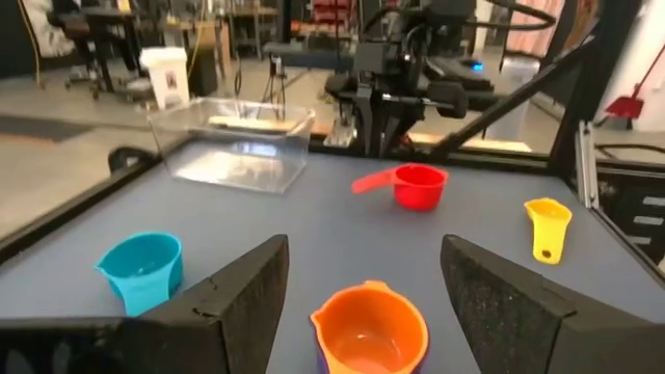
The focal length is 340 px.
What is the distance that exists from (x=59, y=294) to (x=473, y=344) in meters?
0.403

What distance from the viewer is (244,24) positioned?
5119 millimetres

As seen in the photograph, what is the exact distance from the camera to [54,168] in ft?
7.826

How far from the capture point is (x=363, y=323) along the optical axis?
278mm

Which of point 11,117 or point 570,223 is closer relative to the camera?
point 570,223

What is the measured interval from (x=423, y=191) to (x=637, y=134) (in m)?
4.243

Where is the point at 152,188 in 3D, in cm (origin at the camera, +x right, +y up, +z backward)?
(-28.9, 0.3, -52.7)

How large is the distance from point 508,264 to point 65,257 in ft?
1.531

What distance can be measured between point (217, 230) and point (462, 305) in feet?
1.308

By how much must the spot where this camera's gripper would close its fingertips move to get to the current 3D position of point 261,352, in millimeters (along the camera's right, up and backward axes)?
(-28, -20, 29)

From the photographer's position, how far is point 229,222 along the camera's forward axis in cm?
45.7

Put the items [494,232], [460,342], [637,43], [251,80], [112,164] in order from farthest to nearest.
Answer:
[251,80] → [637,43] → [112,164] → [494,232] → [460,342]

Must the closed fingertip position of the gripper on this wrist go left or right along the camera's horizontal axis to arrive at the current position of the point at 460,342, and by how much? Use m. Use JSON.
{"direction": "right", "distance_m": 0.105}

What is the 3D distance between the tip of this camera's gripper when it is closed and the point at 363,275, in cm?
28.0

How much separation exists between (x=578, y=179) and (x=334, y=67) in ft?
2.359

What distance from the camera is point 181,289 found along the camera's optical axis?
13.71 inches

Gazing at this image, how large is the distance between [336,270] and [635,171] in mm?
608

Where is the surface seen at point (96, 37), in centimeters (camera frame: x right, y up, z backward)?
(-273.7, 174.7, -380.5)

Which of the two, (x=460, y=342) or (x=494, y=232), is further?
(x=494, y=232)

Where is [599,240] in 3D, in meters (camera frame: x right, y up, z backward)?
(0.360, -0.068, -0.455)

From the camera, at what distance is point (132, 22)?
12.650 ft

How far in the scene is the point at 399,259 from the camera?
1.333ft

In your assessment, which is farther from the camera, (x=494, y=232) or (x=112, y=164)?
(x=112, y=164)

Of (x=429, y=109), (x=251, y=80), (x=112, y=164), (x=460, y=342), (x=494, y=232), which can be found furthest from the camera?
(x=251, y=80)

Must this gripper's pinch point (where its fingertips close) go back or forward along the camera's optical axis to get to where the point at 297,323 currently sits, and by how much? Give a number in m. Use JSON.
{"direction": "forward", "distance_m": 0.208}

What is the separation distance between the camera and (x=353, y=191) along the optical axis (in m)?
0.527

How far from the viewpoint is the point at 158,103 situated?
3.694 m
